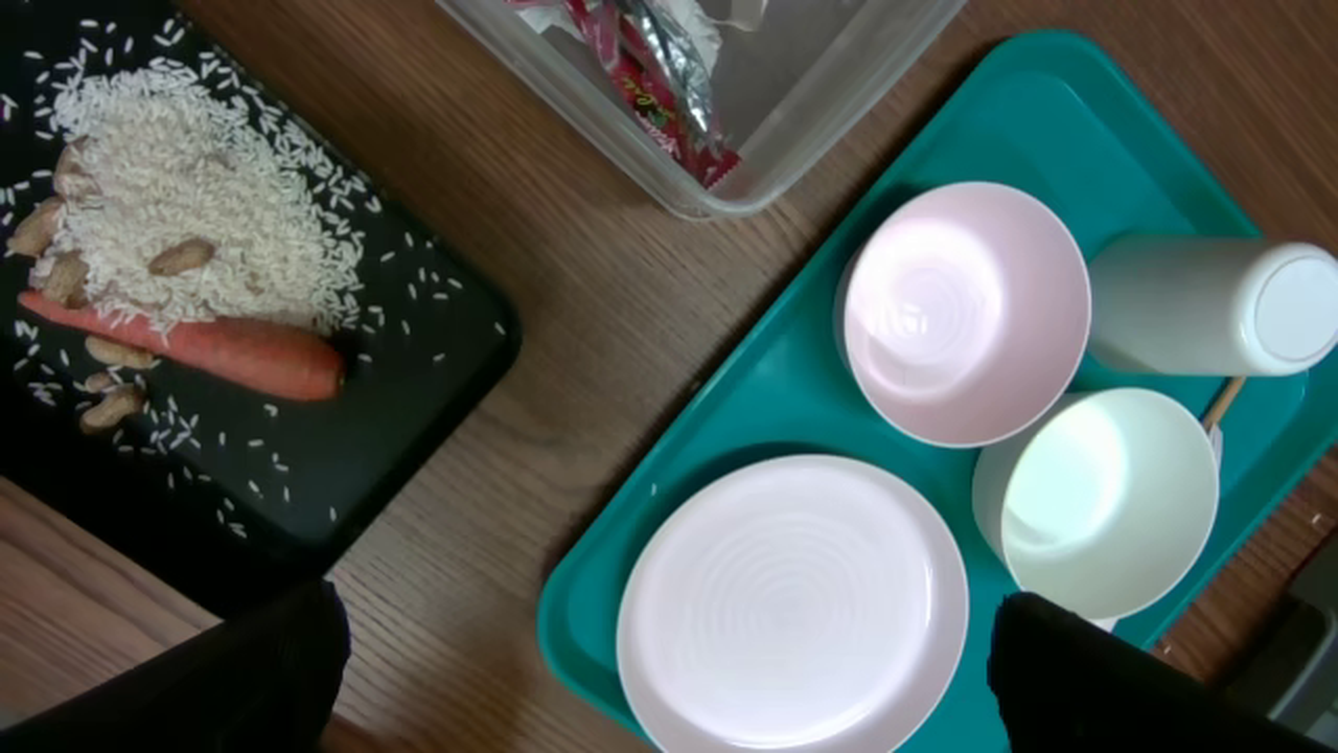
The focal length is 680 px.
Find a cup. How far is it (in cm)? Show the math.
Location: (1209, 304)
Endpoints: (1213, 239), (1213, 373)
Apparent size = 373 − 239 = 134 px
Physical size ≈ 6.1 cm
Depth = focal length × physical size ÷ apparent size = 680 × 6.1 ÷ 134 = 31.0 cm
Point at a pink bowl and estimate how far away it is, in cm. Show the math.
Location: (964, 314)
Endpoints: (881, 226), (1055, 401)
Apparent size = √((1055 − 881)² + (401 − 226)²) = 247 px
Physical size ≈ 11.6 cm
Depth = focal length × physical size ÷ apparent size = 680 × 11.6 ÷ 247 = 31.9 cm
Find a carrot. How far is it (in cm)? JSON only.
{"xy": [262, 354], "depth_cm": 28.6}
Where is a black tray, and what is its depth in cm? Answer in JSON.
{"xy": [356, 442], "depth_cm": 32.1}
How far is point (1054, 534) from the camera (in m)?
0.380
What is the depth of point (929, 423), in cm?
33.0
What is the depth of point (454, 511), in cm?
33.6
